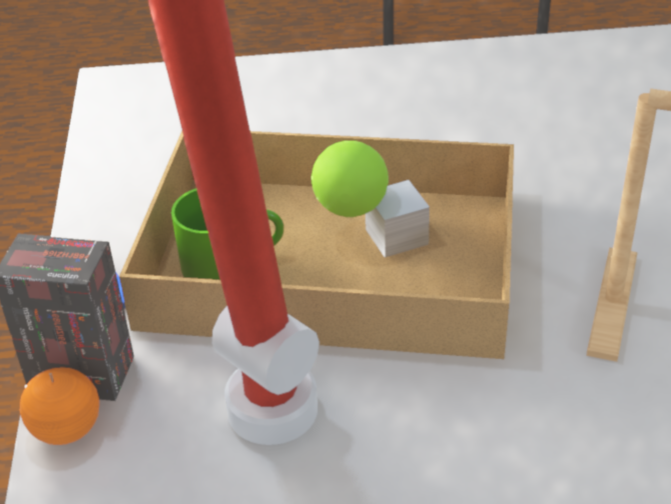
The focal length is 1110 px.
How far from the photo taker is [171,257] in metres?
1.219

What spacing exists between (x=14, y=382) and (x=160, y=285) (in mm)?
996

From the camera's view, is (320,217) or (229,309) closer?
(229,309)

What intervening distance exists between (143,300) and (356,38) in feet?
6.132

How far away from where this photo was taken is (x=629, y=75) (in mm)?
1474

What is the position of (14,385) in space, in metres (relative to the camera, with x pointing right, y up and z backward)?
(-0.571, -0.237, -1.973)

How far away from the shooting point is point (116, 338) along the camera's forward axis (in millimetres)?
1052

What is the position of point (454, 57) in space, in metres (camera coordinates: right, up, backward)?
(0.164, 0.267, -1.524)

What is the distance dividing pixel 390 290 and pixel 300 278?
99 millimetres

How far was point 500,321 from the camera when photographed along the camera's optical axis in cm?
105.7

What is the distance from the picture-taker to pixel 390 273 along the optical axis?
1.186 m

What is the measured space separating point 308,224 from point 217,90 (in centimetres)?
49.7

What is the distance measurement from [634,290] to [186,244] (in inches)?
18.46

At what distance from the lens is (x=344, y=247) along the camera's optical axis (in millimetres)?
1222

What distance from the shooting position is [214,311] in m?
1.102

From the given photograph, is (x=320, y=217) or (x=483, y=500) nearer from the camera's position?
(x=483, y=500)

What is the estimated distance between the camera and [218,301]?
42.99 inches

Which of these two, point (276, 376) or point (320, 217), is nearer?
point (276, 376)

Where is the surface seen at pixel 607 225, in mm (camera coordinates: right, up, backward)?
(304, 30, -1239)

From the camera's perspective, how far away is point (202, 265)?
3.797 ft

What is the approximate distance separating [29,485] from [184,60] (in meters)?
0.452
